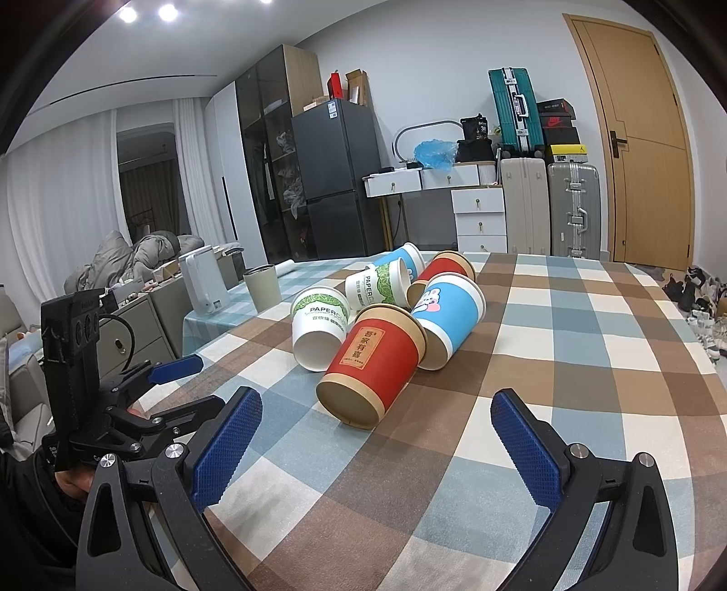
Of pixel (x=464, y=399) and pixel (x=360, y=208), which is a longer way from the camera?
pixel (x=360, y=208)
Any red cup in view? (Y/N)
Y
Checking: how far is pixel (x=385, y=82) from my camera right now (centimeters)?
202.9 cm
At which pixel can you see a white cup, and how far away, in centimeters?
(x=320, y=328), 27.1 cm
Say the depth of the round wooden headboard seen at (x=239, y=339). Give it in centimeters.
I can't find the round wooden headboard in this picture.
